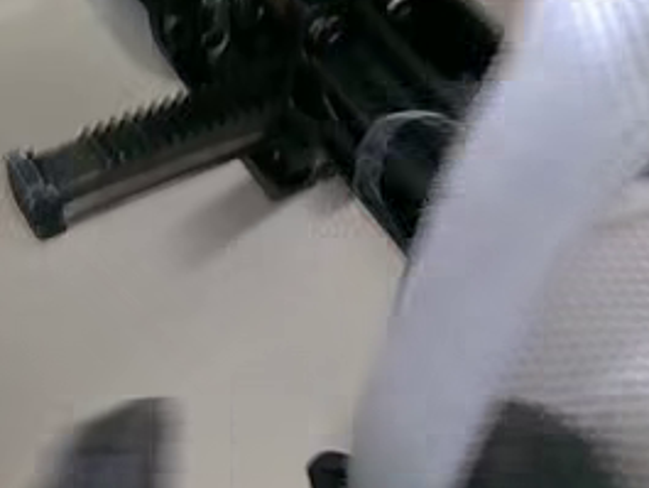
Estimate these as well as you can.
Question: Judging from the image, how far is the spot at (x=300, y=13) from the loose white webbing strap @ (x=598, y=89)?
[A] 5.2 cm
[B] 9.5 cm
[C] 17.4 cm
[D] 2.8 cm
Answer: B

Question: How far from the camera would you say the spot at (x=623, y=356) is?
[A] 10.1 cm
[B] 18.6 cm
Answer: A

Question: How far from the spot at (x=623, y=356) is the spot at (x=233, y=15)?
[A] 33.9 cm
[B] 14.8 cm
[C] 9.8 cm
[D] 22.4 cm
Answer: C

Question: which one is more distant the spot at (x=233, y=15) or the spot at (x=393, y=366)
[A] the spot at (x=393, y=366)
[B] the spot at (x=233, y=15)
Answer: B

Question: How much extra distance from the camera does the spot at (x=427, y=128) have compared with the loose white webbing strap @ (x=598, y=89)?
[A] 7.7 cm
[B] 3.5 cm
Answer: A

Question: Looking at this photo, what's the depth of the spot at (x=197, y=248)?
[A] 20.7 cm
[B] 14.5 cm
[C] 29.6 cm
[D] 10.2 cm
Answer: A

